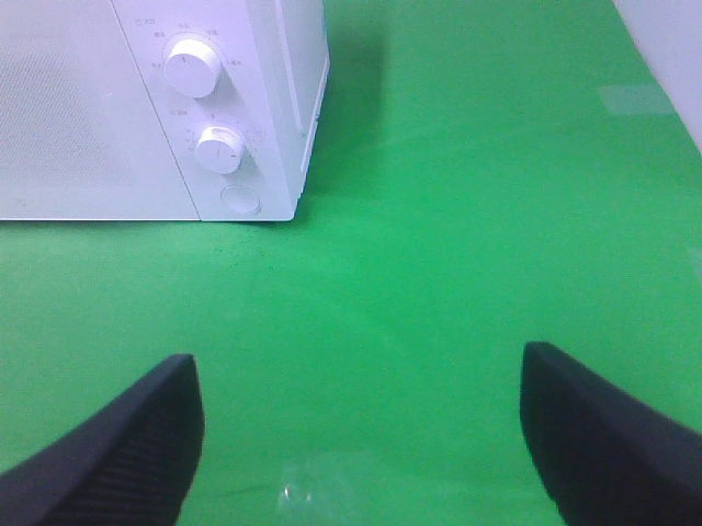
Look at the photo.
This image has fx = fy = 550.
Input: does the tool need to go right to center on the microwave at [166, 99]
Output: No.
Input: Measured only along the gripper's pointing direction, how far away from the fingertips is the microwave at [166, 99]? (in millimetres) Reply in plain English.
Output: Ignoring sideways offset, the microwave at [166, 99] is ahead of the fingertips along the gripper's pointing direction by 326 millimetres.
